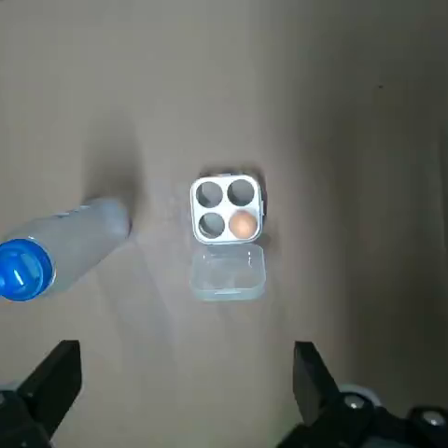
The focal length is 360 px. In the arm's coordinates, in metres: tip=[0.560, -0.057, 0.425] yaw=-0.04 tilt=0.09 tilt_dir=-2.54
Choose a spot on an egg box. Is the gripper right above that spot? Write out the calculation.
Egg box: at (228, 208)
Going straight down, the gripper lands at: (227, 214)
Error right in the image ≈ 0.001 m
Error up in the image ≈ 0.009 m
Image right, in the arm's axes = (cos(yaw), sin(yaw)) = (cos(-0.04), sin(-0.04)) = (0.999, -0.040)
Image up, in the arm's axes = (-sin(yaw), cos(yaw)) = (0.040, 0.999)
Move = error right × image right + error up × image up = 0.001 × (0.999, -0.040) + 0.009 × (0.040, 0.999) = (0.001, 0.009) m
Target = tip + move = (0.560, -0.057) + (0.001, 0.009) = (0.561, -0.048) m
Distance to move = √(0.001² + 0.009²) = 0.009 m
Lined up (within 0.02 m)? 0.009 < 0.02, so yes
